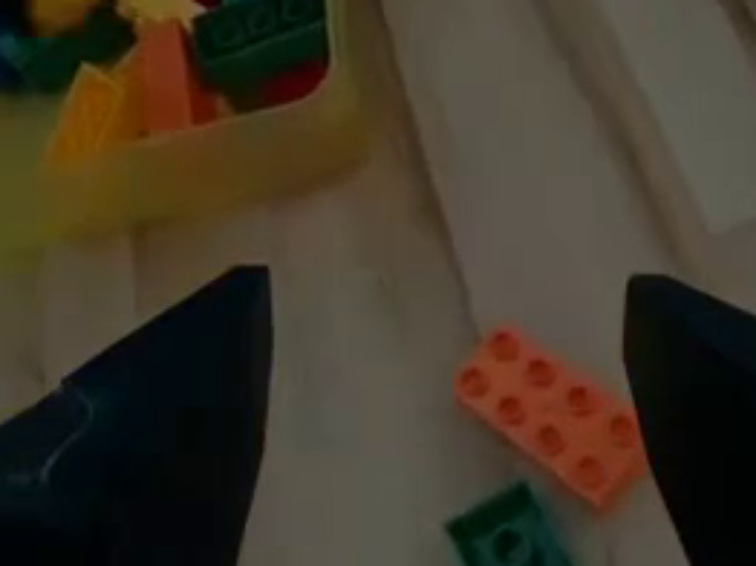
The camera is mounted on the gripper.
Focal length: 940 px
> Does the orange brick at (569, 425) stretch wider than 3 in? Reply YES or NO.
NO
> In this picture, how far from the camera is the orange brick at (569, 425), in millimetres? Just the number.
304
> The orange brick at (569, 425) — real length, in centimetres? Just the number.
6.4
